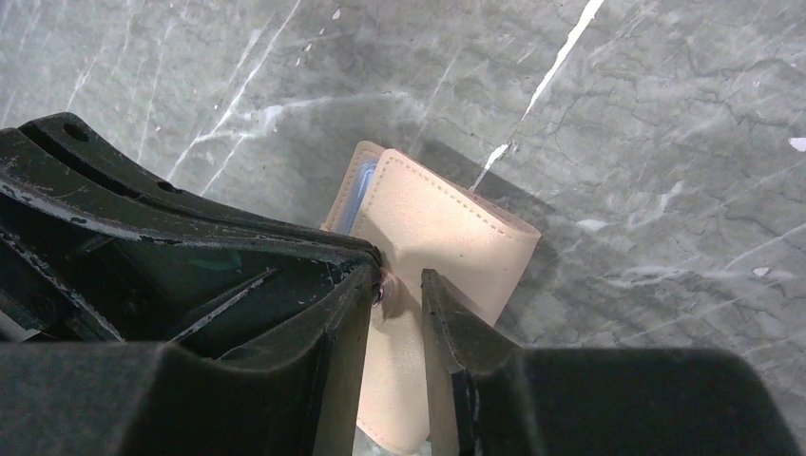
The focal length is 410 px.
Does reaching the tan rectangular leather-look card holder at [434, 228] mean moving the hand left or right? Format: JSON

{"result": "right"}

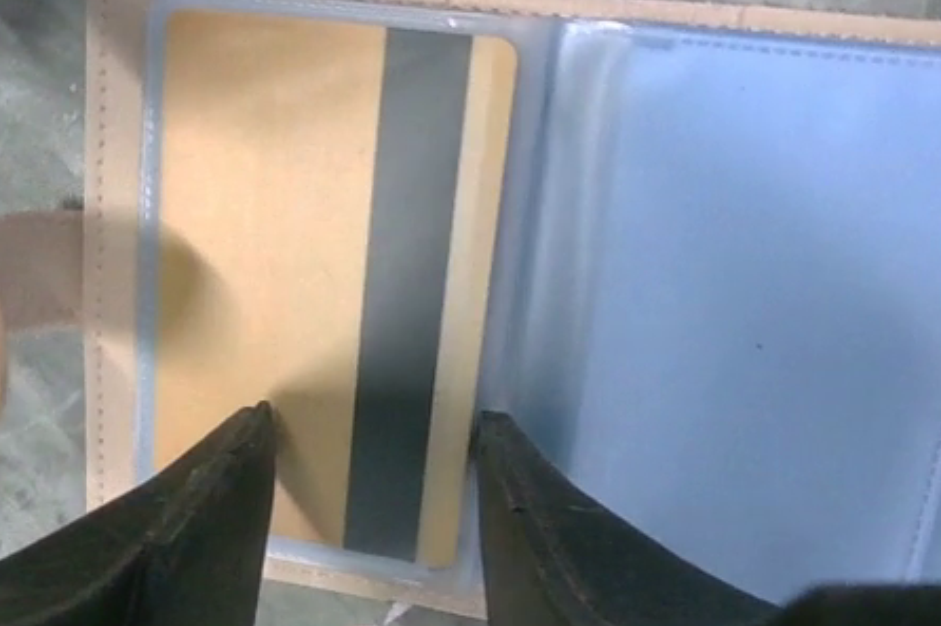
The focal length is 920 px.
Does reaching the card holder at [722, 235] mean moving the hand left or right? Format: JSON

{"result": "right"}

